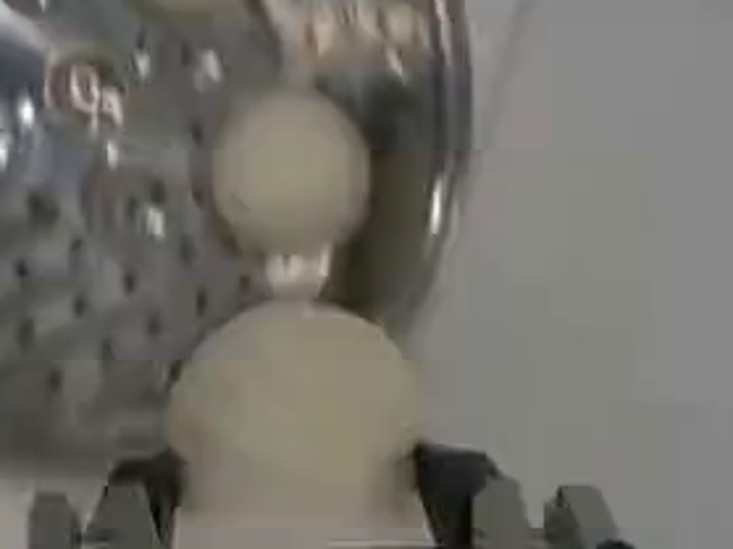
Relative to the camera, the spot at <655, 51> sits at a depth of 64.8cm.
For the spot at <379, 253> versus the spot at <621, 9>, the deeper object is the spot at <621, 9>.
As far as I can tell, the spot at <524, 426> is 65.3cm from the camera.
Comparing the spot at <93, 27> with the spot at <542, 114>, the object at greater depth is the spot at <542, 114>.
Measured from the camera, the spot at <38, 229> is 32.8cm away.
A string stretched from the spot at <38, 229> to the spot at <379, 253> would measure 14.1cm.
The spot at <524, 426> and the spot at <655, 51> sit about 29.0cm from each other.
